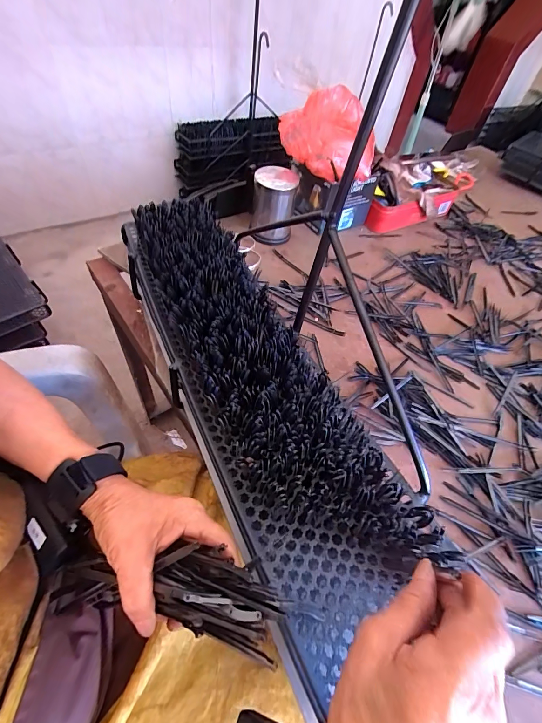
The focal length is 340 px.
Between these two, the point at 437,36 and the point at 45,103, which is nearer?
the point at 45,103

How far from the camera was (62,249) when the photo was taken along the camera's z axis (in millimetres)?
1345

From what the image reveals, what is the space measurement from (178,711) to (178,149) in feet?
5.654

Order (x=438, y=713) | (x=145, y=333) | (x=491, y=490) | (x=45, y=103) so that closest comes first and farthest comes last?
(x=438, y=713) → (x=491, y=490) → (x=145, y=333) → (x=45, y=103)

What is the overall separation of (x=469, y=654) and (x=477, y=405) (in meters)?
0.418

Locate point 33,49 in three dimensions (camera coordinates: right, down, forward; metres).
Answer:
(-0.708, -0.928, 1.016)

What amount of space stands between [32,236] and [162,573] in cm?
155.2

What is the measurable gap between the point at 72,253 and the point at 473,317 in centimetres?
140.6

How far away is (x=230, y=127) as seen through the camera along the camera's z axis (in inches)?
57.42

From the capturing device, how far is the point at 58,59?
1.053 m

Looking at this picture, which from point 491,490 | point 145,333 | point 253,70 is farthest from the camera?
point 253,70

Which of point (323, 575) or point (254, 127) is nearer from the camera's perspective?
point (323, 575)

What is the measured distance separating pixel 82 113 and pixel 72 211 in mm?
485

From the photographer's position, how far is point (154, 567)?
234 millimetres

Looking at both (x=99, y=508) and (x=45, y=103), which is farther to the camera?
(x=45, y=103)

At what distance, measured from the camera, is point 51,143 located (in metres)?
1.162

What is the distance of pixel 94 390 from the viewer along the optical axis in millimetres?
385

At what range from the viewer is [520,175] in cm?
93.5

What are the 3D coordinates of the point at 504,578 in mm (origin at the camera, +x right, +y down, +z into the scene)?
(244, 227, 356)

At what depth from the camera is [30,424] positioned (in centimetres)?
27.3

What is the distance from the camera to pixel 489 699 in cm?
13.9

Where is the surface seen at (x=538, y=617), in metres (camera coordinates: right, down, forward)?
(0.263, 0.252, 0.336)

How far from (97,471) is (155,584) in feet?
0.302
